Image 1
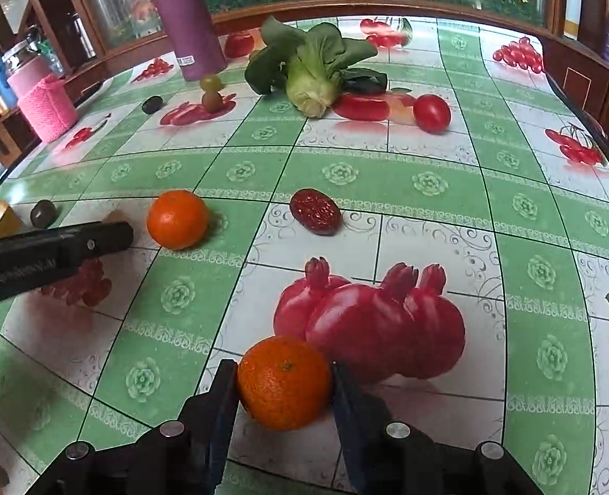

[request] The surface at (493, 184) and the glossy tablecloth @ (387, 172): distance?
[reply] about 7.4 cm
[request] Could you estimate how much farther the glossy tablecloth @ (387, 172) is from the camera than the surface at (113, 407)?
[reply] about 7.8 cm
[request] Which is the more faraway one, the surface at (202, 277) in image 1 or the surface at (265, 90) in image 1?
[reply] the surface at (265, 90) in image 1
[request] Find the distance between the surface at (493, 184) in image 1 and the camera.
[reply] about 18.7 cm
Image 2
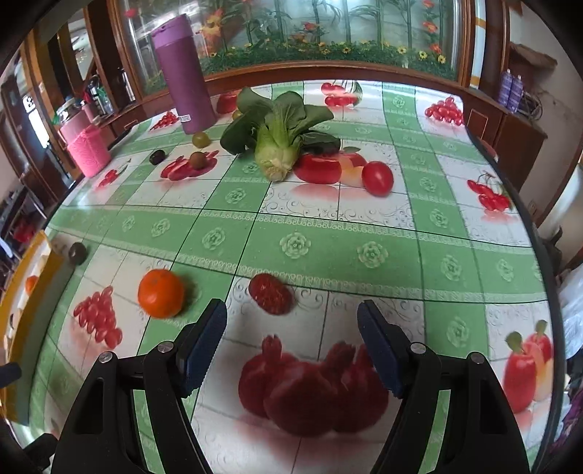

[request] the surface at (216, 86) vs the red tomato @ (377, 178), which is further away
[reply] the surface at (216, 86)
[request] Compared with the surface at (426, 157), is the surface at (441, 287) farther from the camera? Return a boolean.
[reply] false
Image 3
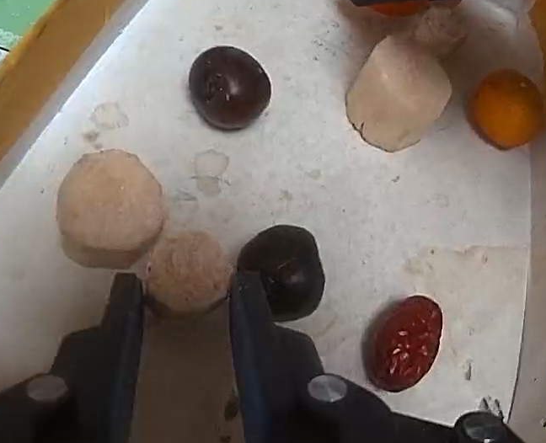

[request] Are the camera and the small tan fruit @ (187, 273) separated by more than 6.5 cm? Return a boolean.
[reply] true
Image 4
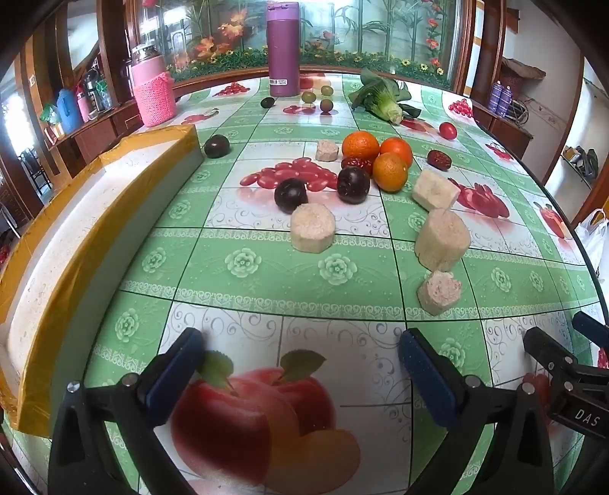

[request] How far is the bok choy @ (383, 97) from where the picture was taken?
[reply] about 28.0 cm
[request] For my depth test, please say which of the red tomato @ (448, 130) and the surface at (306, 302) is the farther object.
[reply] the red tomato @ (448, 130)
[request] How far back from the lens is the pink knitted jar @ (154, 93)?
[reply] about 28.4 cm
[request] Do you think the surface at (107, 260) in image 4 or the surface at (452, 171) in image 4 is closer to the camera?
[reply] the surface at (107, 260) in image 4
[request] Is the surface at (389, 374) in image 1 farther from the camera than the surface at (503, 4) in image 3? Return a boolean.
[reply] false
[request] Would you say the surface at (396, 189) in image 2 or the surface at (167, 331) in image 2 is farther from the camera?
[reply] the surface at (396, 189) in image 2
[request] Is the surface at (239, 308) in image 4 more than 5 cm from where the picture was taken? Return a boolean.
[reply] true
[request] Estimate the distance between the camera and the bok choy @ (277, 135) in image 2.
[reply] about 20.1 cm
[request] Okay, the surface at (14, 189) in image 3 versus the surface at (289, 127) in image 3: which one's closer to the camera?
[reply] the surface at (14, 189) in image 3
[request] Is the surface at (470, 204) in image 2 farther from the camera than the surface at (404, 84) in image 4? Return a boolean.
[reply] false
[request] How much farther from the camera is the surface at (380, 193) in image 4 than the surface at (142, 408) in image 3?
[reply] 5.8 cm
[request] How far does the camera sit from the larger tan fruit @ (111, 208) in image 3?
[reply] about 12.9 cm
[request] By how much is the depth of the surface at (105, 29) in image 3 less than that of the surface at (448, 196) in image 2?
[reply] 2.6 cm
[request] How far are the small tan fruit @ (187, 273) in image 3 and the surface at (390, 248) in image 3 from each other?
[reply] about 7.6 cm
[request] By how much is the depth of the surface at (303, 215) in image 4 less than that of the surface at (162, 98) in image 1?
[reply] 18.9 cm
